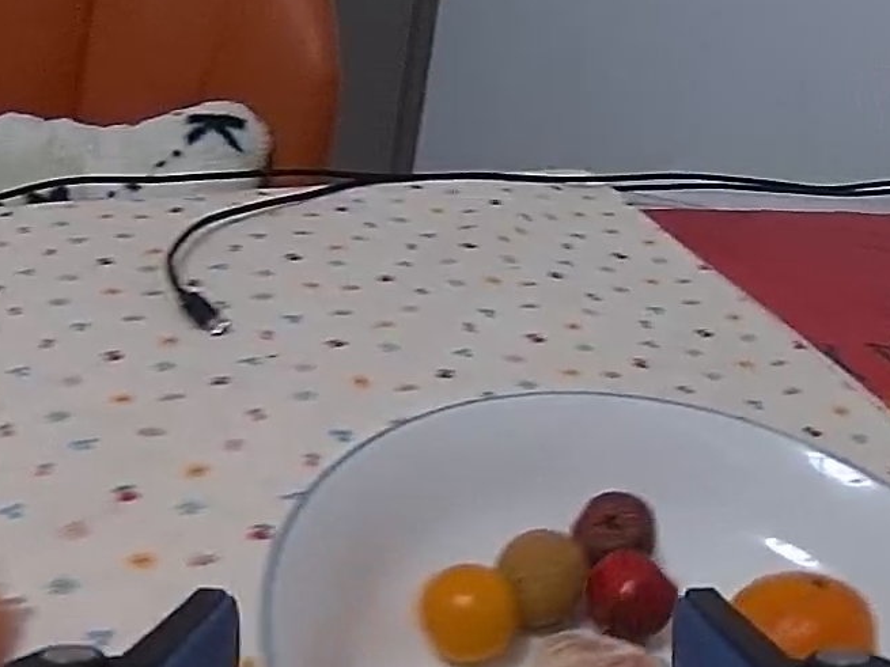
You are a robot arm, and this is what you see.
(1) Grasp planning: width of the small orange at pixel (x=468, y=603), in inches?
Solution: The small orange at pixel (x=468, y=603) is roughly 1.0 inches across.
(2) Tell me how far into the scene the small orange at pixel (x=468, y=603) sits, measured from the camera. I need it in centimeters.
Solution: The estimated depth of the small orange at pixel (x=468, y=603) from the camera is 24.4 centimeters.
